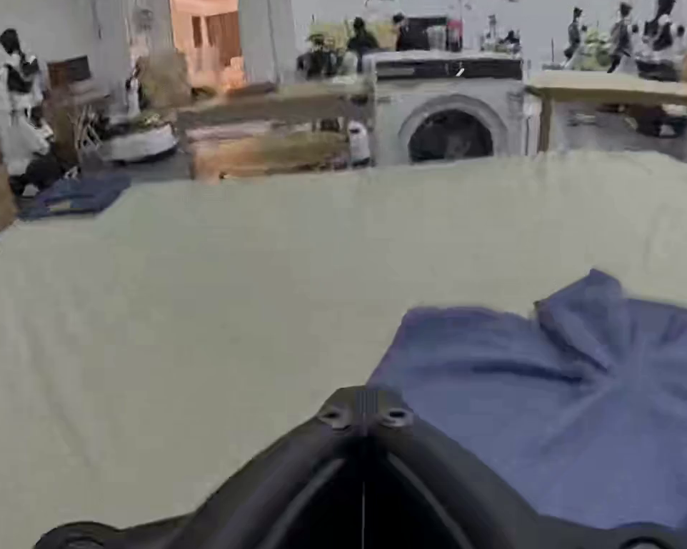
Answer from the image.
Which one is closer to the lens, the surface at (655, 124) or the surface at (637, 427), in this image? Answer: The surface at (637, 427).
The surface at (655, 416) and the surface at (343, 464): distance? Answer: 38.3 cm.
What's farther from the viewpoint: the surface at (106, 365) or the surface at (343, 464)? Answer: The surface at (106, 365).
